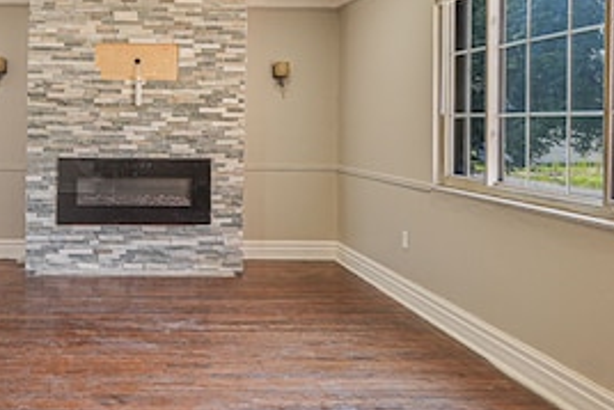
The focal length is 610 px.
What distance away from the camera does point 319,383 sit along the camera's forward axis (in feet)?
10.9

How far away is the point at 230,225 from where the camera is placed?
211 inches

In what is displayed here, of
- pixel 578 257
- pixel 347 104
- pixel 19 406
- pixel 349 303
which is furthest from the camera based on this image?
pixel 347 104

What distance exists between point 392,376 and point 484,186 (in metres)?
1.22

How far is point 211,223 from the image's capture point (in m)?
5.30

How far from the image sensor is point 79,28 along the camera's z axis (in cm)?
477

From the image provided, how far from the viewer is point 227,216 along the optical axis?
535cm

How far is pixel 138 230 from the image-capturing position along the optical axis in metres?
5.12

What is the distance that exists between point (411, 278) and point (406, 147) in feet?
3.01

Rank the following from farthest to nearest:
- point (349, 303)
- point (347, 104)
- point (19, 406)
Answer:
1. point (347, 104)
2. point (349, 303)
3. point (19, 406)

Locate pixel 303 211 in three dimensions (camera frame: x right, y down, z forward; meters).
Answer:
(-0.09, 0.04, 6.05)

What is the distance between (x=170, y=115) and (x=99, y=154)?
27.4 inches

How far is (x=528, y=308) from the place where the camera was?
360 cm

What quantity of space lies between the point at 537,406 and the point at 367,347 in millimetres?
886

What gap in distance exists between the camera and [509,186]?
3865mm

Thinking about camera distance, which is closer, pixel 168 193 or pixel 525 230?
pixel 525 230

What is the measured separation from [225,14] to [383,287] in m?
2.54

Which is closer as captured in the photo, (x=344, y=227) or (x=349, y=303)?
(x=349, y=303)

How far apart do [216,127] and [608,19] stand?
3.02m

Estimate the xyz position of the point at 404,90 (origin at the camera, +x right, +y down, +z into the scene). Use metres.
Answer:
(0.65, -0.86, 4.75)

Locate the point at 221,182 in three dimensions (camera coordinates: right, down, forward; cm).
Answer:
(-76, -20, 531)

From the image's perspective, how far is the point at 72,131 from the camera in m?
4.87
